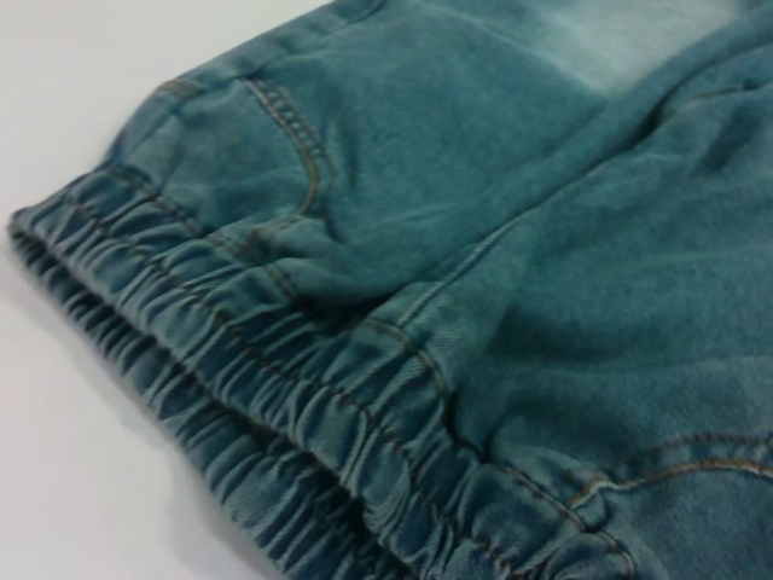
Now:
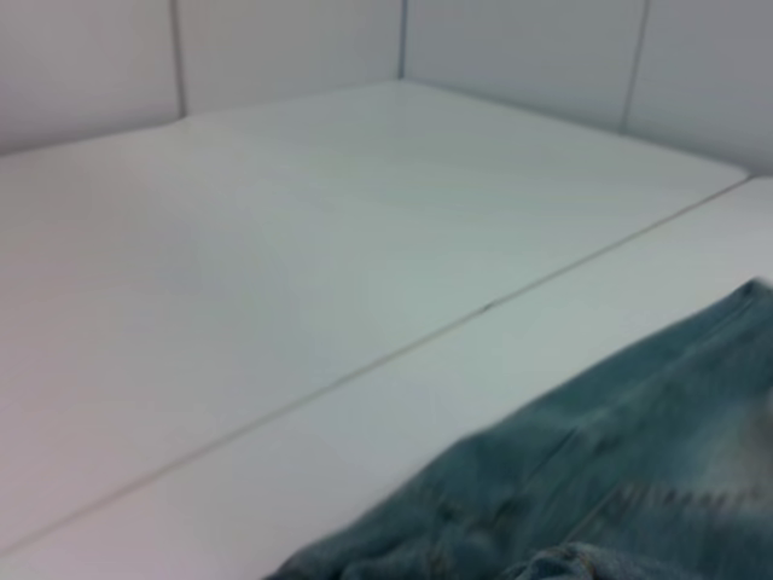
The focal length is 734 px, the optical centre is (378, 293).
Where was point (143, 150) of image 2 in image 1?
out of view
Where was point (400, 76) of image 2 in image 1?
out of view
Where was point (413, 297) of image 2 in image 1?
out of view
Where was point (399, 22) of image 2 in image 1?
out of view
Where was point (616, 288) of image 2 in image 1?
out of view
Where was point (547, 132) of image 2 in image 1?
out of view
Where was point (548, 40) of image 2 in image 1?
out of view
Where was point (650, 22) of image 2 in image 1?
out of view
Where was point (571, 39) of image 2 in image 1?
out of view
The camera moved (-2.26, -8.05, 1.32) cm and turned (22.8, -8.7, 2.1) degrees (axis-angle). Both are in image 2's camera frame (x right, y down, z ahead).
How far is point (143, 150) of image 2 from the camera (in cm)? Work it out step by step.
Match in image 1: out of view, so can't triangulate
Estimated depth: about 83.5 cm
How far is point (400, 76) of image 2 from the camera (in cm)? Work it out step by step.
Match in image 1: out of view, so can't triangulate
Estimated depth: about 118.3 cm
